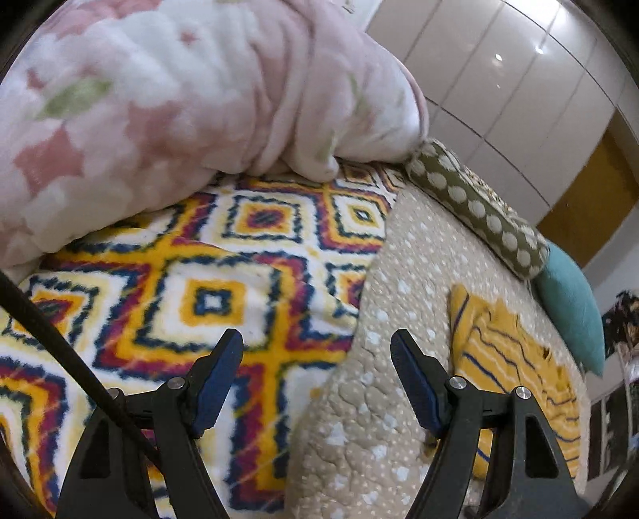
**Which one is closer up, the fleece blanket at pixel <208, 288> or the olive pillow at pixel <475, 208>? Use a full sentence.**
Between the fleece blanket at pixel <208, 288> and the olive pillow at pixel <475, 208>, the lens is nearest to the fleece blanket.

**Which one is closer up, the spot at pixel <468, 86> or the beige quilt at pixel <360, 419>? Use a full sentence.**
Between the spot at pixel <468, 86> and the beige quilt at pixel <360, 419>, the lens is nearest to the beige quilt at pixel <360, 419>.

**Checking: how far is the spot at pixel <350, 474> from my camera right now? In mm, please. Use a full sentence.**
The range from the camera to the spot at pixel <350, 474> is 122 mm.

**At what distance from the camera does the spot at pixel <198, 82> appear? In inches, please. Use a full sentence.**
The range from the camera to the spot at pixel <198, 82> is 4.9 in.

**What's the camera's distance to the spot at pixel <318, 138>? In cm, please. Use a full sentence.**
The distance from the camera to the spot at pixel <318, 138> is 23.0 cm.

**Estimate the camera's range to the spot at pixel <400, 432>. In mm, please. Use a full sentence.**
The range from the camera to the spot at pixel <400, 432> is 154 mm.

